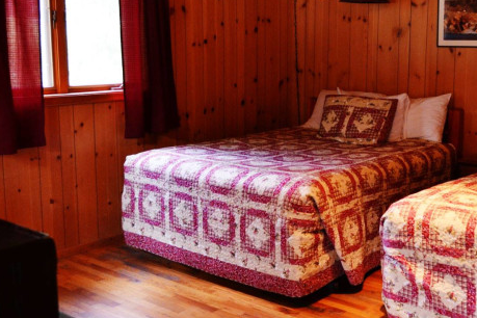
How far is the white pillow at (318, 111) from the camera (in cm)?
489.8
